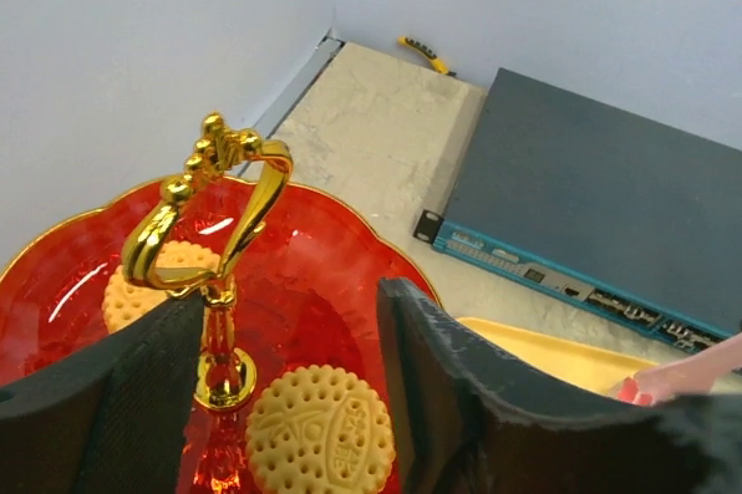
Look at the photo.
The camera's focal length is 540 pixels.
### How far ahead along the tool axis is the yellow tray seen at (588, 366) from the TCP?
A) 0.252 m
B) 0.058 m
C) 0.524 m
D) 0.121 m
D

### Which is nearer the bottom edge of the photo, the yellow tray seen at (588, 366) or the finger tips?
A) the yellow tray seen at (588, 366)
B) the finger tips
A

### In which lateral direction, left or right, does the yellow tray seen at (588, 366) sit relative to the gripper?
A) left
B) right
B

